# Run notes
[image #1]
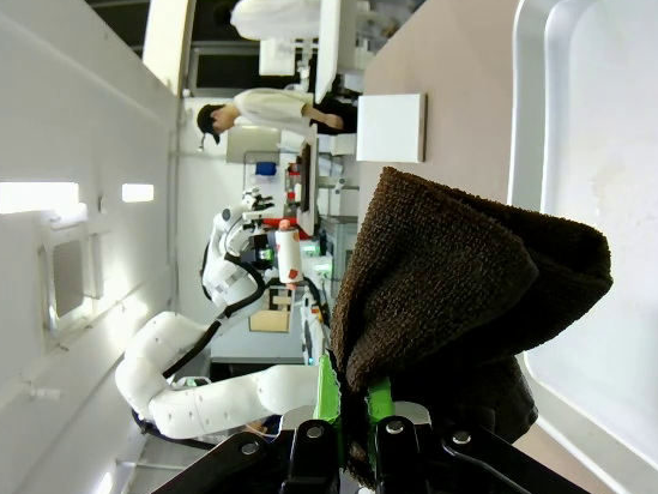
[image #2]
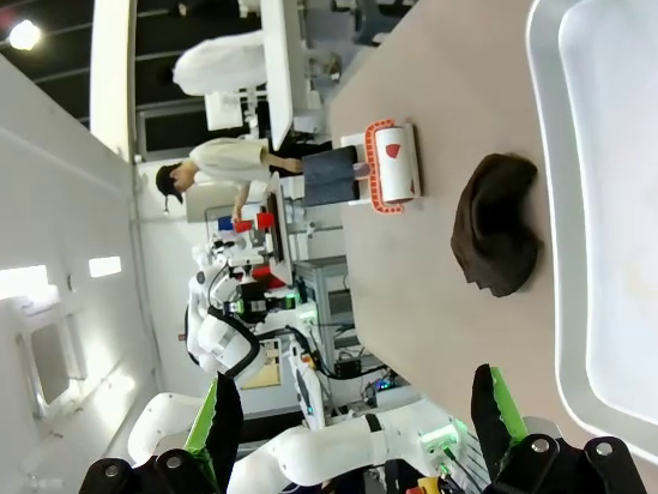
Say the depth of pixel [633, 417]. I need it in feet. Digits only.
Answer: 0.9
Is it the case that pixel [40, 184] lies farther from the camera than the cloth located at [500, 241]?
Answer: yes
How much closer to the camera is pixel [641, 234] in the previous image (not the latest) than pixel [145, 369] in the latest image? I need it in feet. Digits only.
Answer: 15.1
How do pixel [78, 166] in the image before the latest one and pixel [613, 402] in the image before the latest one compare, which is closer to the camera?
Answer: pixel [613, 402] in the image before the latest one
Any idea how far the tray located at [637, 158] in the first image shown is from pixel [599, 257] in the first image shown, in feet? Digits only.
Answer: 0.5
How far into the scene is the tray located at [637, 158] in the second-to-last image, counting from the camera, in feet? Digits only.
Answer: 0.8
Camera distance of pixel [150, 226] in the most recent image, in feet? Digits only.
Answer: 17.8
